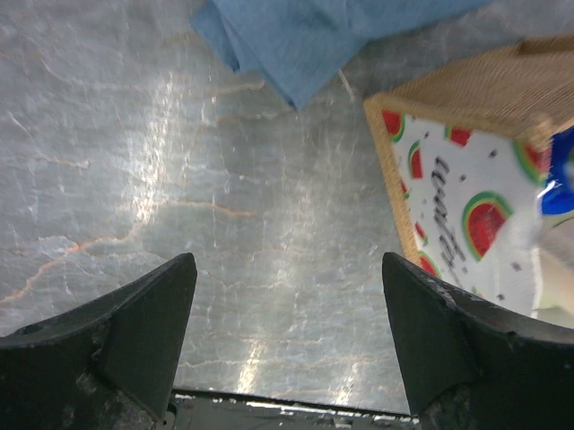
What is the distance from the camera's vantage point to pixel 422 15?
0.229 m

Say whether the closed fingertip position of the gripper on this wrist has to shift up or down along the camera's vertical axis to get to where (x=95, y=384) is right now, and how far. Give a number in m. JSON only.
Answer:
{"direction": "down", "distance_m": 0.017}

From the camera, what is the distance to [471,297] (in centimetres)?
9.6

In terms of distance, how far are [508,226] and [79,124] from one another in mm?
263

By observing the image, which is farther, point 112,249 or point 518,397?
point 112,249

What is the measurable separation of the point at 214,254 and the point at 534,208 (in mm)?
221

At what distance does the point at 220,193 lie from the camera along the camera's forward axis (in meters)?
0.269

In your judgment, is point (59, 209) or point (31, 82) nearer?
point (31, 82)

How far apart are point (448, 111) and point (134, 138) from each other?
0.203 m

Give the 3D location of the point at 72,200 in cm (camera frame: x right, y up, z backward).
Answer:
(-16.0, 1.0, -25.2)

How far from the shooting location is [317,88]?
245mm

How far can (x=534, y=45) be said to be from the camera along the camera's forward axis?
250 mm

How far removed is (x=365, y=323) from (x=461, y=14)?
270 mm

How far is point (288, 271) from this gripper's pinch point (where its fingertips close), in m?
0.156

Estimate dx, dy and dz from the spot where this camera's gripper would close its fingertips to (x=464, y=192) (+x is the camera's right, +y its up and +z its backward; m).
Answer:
(0.091, 0.031, -0.031)

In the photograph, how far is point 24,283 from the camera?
0.877 feet

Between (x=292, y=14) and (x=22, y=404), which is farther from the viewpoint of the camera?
(x=292, y=14)

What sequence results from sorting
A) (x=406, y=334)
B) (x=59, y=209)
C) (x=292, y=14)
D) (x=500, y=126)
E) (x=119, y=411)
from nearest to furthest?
(x=119, y=411) < (x=406, y=334) < (x=500, y=126) < (x=292, y=14) < (x=59, y=209)

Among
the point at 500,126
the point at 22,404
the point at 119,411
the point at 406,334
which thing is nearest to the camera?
the point at 22,404

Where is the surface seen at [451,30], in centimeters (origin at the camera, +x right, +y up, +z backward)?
(11.7, 13.6, -25.5)

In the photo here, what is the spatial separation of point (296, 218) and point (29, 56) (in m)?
0.209

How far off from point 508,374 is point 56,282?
30.7cm

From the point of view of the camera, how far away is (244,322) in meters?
0.312

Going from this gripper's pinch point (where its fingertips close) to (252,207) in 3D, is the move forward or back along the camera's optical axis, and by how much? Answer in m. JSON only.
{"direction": "forward", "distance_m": 0.128}

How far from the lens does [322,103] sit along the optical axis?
0.258m

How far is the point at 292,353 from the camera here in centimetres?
33.3

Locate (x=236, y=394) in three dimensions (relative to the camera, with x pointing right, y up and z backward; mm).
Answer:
(-55, -176, -339)
